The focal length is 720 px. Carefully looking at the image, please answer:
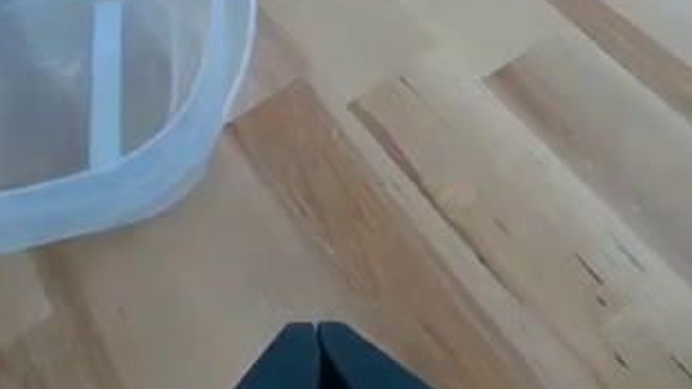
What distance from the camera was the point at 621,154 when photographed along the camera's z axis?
0.267 metres

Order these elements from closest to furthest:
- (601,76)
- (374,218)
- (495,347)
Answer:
1. (495,347)
2. (374,218)
3. (601,76)

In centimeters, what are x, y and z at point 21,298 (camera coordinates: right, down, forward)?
(-12.0, 3.8, 25.1)

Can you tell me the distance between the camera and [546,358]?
0.233 metres

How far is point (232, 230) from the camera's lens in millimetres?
261

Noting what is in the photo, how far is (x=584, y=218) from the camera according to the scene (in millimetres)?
256

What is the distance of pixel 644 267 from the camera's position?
0.247 metres

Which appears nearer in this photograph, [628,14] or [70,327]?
[70,327]

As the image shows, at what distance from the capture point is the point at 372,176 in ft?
0.880

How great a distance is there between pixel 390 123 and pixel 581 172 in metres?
0.070

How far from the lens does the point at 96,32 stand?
1.022 feet

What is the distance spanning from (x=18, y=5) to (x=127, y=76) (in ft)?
0.244

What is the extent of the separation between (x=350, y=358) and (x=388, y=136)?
191mm

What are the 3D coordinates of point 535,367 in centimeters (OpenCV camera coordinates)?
(5.8, 5.5, 23.2)

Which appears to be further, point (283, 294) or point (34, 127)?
point (34, 127)

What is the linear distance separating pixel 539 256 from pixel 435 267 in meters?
0.034

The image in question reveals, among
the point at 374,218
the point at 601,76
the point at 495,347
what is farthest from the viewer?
the point at 601,76

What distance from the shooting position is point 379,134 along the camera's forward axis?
27.7 cm

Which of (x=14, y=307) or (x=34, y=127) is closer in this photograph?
(x=14, y=307)

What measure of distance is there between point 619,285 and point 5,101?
0.249 m

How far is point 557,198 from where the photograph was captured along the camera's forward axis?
0.854ft

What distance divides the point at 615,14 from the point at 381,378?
251 millimetres

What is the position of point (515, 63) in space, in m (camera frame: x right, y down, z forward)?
(0.063, -0.050, 0.289)
